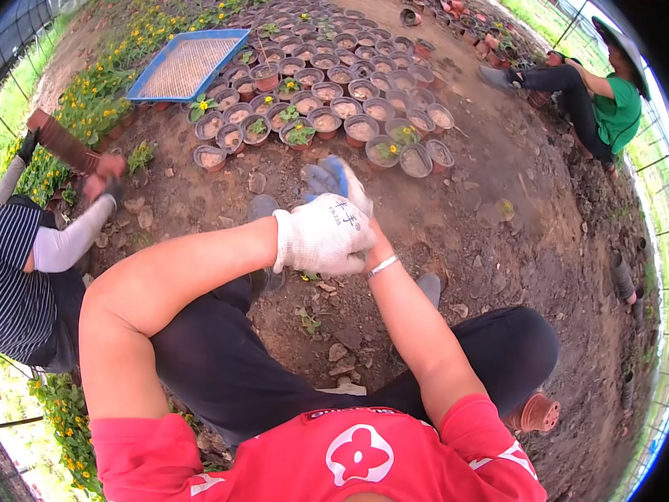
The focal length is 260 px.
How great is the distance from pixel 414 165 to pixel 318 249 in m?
0.553

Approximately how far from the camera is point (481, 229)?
27.71 inches

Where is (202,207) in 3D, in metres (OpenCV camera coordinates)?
(-0.400, -0.140, 0.704)

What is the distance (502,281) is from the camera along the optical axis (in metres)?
0.651

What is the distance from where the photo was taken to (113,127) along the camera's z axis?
673mm

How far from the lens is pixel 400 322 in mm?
326

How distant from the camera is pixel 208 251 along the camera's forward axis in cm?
21.4

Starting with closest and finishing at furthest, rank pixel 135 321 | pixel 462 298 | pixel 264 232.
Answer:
pixel 135 321 < pixel 264 232 < pixel 462 298

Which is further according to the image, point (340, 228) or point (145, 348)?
point (340, 228)

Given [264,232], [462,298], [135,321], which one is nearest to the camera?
[135,321]

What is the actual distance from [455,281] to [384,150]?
0.414 metres

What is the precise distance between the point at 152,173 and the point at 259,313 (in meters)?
0.613

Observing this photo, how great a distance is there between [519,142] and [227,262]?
1.039 m

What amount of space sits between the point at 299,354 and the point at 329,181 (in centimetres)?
45.0

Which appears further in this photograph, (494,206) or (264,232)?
(494,206)

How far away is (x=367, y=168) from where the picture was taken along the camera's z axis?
0.734 meters

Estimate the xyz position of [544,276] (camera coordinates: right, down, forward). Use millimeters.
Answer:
(760, 75, 685)

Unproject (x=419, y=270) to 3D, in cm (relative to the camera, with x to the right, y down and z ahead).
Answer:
(23.6, 5.2, 67.9)

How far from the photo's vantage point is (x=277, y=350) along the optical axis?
64.1 centimetres

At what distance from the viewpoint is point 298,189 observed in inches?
27.80

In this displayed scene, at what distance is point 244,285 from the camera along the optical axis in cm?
36.1

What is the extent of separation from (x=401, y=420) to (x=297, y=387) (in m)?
0.192
